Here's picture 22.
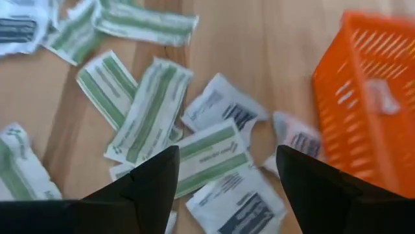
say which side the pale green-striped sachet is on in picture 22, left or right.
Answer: left
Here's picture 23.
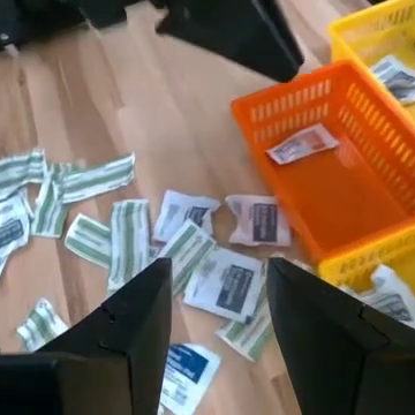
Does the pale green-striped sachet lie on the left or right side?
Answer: left
